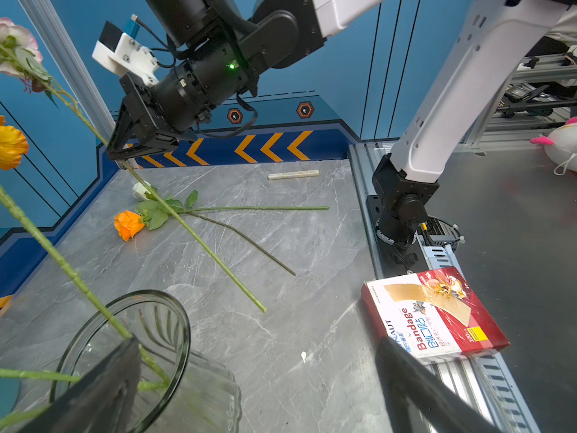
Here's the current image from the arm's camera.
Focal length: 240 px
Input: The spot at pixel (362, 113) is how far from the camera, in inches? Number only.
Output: 26.1
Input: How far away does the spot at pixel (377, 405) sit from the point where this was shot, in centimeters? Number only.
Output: 32.6
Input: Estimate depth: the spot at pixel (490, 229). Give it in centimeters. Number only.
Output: 50.2
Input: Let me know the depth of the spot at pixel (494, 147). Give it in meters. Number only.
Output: 0.673
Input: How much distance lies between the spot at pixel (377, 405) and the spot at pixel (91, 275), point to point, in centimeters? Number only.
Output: 54.9
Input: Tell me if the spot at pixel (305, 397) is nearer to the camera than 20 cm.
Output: no
